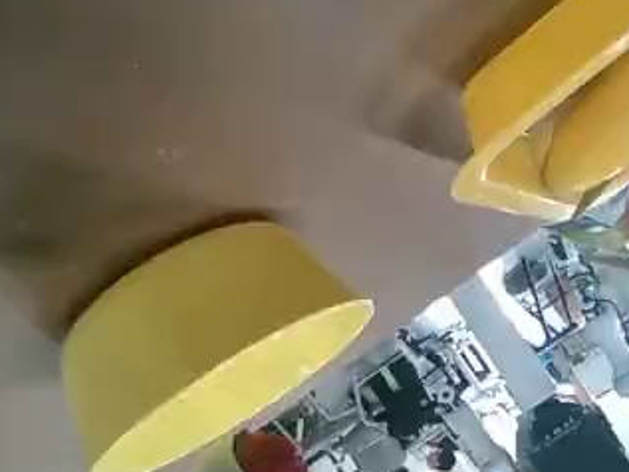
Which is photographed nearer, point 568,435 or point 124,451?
point 124,451

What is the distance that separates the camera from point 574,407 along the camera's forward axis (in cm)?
205.2

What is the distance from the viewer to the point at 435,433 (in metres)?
6.099

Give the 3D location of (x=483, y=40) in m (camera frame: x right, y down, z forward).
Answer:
(0.056, -0.064, 0.257)

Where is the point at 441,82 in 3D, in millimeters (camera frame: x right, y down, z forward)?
(44, -52, 267)

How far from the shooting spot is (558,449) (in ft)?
6.645

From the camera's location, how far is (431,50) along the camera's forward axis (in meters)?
0.242

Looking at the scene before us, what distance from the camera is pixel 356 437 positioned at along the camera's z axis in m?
5.652

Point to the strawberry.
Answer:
[274, 469]

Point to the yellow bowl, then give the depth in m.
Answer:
(201, 342), 0.230 m

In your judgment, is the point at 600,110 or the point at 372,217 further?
the point at 372,217

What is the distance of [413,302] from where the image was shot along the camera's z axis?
1.991 ft

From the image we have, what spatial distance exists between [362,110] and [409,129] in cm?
4.3

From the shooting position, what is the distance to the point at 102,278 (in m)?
0.251

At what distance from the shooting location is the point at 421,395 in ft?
18.949

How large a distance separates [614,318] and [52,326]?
211.1 cm

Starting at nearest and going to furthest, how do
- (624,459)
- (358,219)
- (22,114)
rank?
1. (22,114)
2. (358,219)
3. (624,459)

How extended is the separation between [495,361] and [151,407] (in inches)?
84.84

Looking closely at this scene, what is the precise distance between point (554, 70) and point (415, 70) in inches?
1.74
